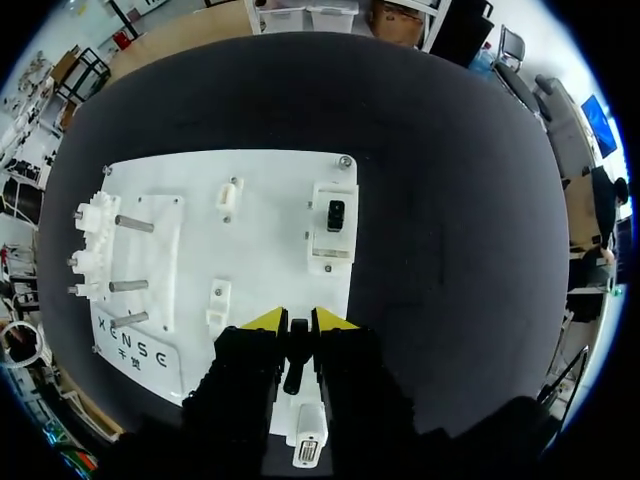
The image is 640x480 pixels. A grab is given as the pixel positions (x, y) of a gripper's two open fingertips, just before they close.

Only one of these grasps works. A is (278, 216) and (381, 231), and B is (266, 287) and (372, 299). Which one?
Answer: A

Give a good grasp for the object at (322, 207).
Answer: [[291, 220], [368, 229]]

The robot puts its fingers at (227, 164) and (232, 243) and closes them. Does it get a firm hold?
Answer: Yes

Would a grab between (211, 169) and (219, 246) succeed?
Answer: No

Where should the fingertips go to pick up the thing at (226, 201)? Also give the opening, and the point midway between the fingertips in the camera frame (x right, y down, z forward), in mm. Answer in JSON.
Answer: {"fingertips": [[211, 196], [252, 203]], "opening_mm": 36, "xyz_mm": [-59, -26, 152]}

